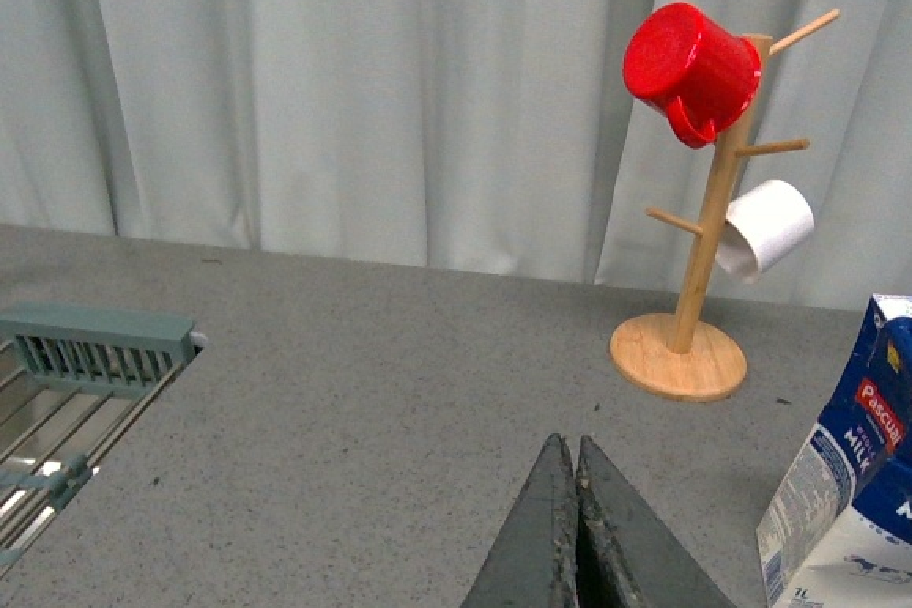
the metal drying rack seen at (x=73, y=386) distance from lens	61.8 cm
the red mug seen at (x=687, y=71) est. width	6.6 cm
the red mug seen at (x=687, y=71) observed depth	40.6 cm
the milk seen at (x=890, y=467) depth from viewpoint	30.3 cm
